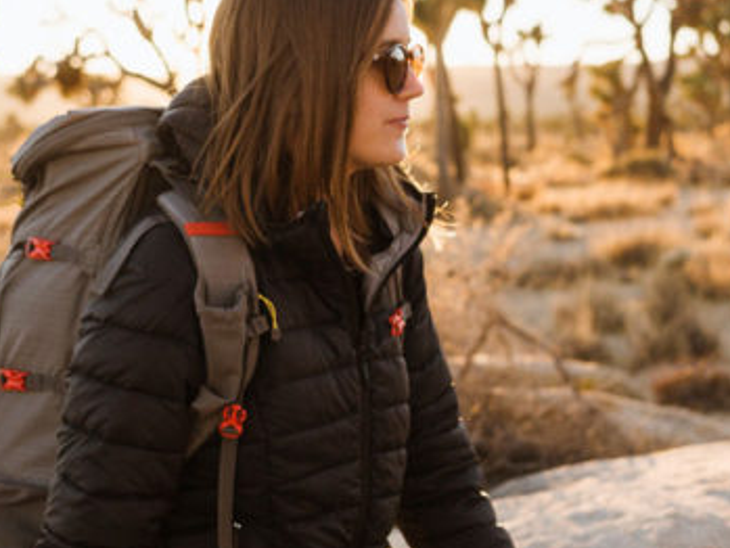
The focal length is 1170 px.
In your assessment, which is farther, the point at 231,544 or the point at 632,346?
the point at 632,346

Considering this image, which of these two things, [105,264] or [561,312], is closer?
[105,264]

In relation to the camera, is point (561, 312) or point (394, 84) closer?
point (394, 84)

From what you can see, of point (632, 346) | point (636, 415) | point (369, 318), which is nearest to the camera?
point (369, 318)

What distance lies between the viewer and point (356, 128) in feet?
5.21

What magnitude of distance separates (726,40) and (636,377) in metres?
26.5

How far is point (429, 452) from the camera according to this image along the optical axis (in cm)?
186

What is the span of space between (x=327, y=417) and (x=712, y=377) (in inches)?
285

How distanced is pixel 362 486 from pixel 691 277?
11.8 m

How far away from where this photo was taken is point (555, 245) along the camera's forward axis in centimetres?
1626

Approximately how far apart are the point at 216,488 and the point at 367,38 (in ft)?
2.01

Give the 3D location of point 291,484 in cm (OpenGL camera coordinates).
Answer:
(-10, -28, -152)

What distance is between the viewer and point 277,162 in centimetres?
152

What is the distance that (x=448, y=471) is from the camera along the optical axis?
1.86 m

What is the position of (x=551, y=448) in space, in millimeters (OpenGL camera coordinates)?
(917, -867, -5766)

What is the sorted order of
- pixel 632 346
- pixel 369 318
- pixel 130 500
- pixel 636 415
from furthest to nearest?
pixel 632 346, pixel 636 415, pixel 369 318, pixel 130 500

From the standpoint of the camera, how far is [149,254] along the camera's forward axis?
1.44 metres

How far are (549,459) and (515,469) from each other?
0.58 ft

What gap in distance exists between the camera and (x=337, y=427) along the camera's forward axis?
157 cm

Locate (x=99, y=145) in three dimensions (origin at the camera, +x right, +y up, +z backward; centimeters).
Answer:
(-36, 17, -158)

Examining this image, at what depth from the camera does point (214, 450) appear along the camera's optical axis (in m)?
1.49

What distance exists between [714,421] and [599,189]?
1657cm

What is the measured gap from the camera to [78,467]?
4.52ft
